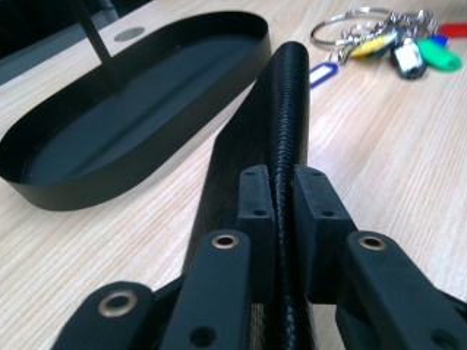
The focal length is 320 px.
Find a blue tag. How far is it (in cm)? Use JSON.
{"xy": [325, 69], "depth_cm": 29.8}
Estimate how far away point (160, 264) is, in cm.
19.1
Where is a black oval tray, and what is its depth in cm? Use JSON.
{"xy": [88, 144], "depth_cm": 29.7}
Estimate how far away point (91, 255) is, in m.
0.21
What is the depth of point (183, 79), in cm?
34.7
